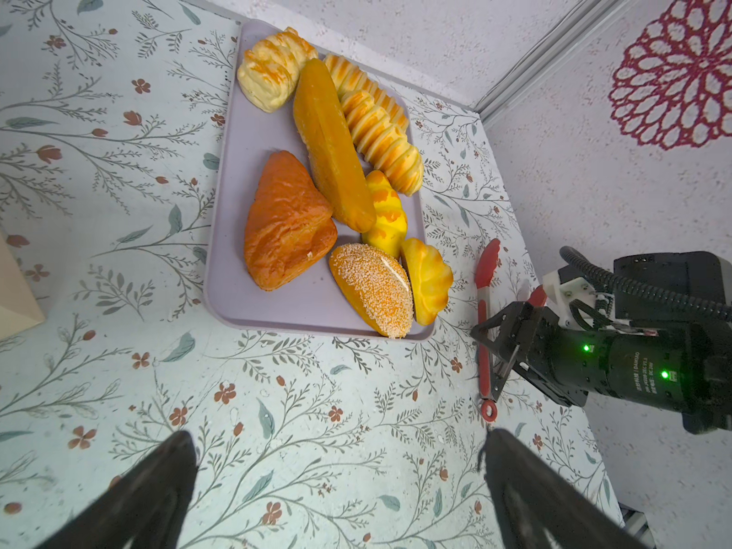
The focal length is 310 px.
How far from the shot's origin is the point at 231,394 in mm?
251

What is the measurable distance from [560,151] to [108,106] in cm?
69.8

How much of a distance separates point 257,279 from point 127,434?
14.1 centimetres

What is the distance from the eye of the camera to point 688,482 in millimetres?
481

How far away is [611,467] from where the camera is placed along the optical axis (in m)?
0.549

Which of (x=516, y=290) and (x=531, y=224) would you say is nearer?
(x=516, y=290)

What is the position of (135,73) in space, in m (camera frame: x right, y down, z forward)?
(-0.234, -0.191, 0.292)

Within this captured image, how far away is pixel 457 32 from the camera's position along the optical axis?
539 millimetres

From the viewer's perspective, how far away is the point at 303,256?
11.85 inches

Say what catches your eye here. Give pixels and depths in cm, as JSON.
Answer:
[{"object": "lilac tray", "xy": [297, 304], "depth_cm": 30.6}]

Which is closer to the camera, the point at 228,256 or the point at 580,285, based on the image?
the point at 228,256

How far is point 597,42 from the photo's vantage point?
0.555m

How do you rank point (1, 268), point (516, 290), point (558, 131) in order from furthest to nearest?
point (558, 131)
point (516, 290)
point (1, 268)

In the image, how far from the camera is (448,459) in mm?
351

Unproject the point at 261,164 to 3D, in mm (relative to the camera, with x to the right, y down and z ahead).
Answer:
(-118, -115, 334)

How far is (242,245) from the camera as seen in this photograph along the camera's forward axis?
0.959 ft

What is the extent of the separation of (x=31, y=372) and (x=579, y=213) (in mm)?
743

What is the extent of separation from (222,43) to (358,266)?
0.312 meters
